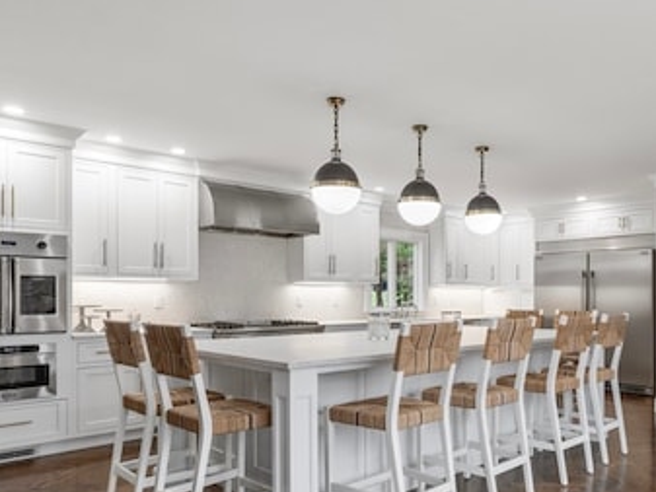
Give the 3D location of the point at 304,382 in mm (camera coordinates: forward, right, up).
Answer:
(2740, -93, -598)

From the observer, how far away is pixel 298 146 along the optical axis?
5141mm

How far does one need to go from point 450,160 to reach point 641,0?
9.55 ft

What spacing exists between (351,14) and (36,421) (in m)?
3.52

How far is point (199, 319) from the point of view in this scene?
594 cm

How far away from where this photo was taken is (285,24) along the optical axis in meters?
2.87

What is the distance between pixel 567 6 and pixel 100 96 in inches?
108

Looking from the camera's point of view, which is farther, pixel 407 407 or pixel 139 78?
pixel 139 78

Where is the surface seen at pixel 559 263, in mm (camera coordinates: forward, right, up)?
(7359, 2822, -215)

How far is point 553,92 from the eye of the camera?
359cm

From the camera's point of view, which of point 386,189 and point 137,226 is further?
point 386,189

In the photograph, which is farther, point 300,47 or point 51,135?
point 51,135

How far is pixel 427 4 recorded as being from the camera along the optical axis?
2601 mm

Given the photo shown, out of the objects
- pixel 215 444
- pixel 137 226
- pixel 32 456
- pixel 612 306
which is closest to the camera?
pixel 215 444

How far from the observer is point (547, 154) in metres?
5.11

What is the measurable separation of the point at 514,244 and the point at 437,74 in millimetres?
5249

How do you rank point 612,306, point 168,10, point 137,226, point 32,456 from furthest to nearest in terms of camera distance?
1. point 612,306
2. point 137,226
3. point 32,456
4. point 168,10

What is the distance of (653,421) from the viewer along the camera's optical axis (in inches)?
205

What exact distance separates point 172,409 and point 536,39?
93.6 inches

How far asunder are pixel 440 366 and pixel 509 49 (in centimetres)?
155

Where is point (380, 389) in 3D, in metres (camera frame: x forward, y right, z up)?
(3.35, 0.29, -0.78)

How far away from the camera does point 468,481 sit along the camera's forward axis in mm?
3622

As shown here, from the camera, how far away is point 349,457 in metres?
3.21
